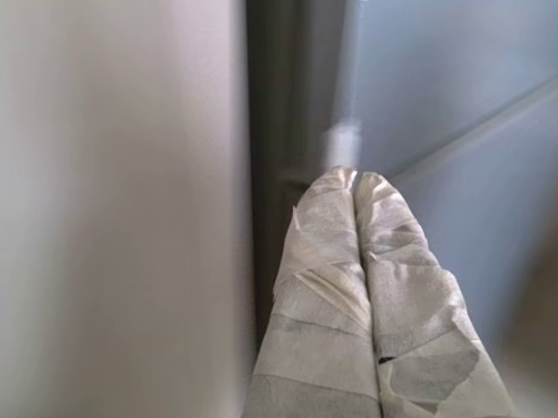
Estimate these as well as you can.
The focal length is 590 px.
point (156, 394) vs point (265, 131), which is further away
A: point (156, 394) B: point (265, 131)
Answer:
A
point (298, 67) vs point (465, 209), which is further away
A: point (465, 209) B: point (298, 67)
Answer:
A
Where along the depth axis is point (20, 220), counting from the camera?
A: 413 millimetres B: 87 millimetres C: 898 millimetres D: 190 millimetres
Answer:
A
